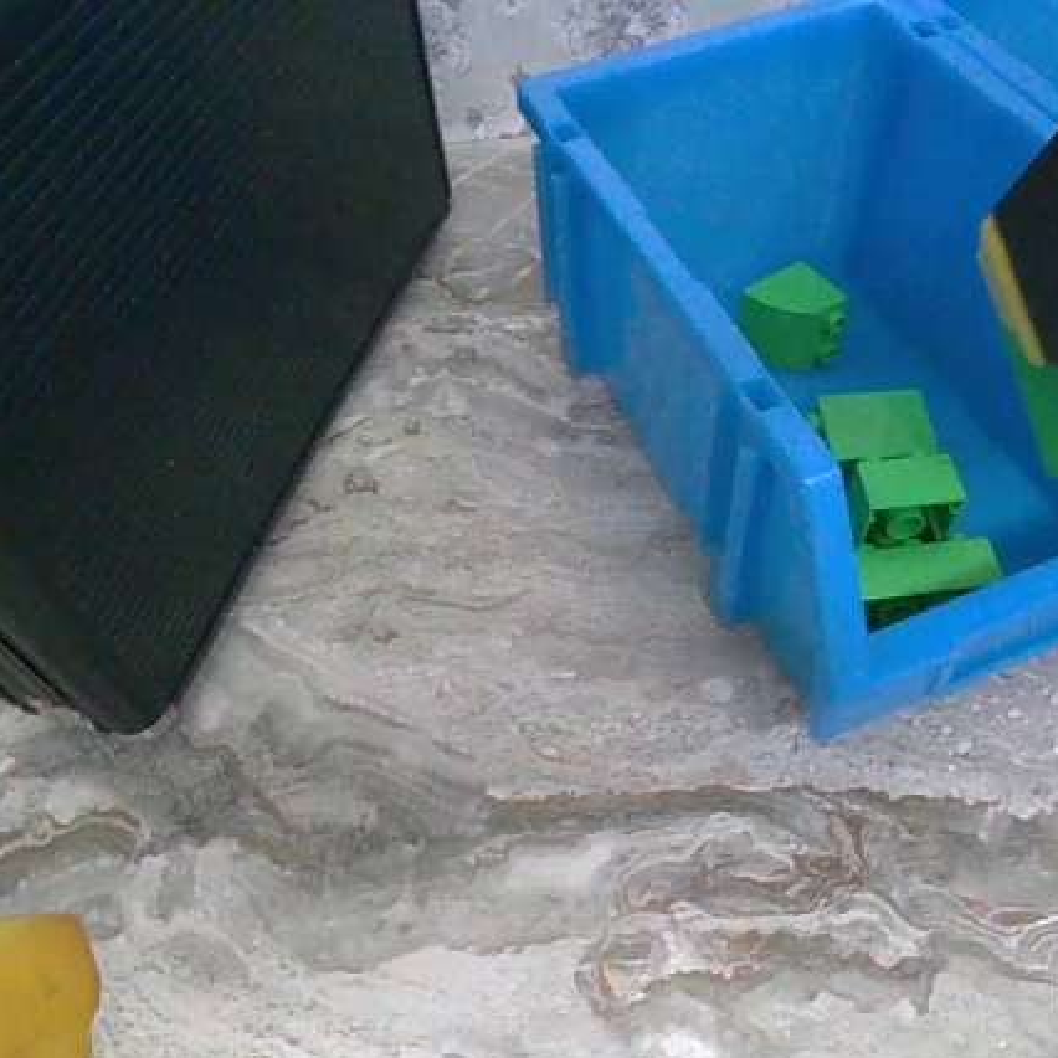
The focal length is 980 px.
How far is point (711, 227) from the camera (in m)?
0.40
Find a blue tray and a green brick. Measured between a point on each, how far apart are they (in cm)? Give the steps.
Blue tray: pixel (845, 137), depth ≈ 39.3 cm
Green brick: pixel (791, 311), depth ≈ 38.8 cm
Gap across the image ≈ 7.7 cm
Depth gap = 39.3 - 38.8 = 0.5 cm
Total distance = √(gap across the image² + depth gap²) = √(7.7² + 0.5²) = 7.7 cm
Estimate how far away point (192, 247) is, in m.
0.29
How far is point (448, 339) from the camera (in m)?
0.44
